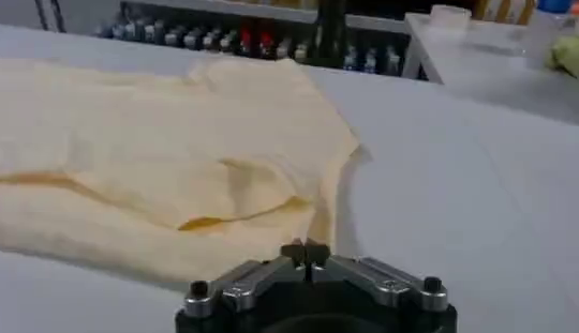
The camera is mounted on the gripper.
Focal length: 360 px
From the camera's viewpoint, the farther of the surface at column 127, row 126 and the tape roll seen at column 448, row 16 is the tape roll seen at column 448, row 16.
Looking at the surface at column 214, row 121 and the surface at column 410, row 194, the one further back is the surface at column 214, row 121.
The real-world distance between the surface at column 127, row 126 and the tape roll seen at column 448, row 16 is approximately 87.4 cm.
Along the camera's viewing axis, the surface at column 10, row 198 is 27.8 cm out.
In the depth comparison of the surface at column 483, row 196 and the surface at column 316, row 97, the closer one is the surface at column 483, row 196.
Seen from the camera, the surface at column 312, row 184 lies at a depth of 32.6 cm.
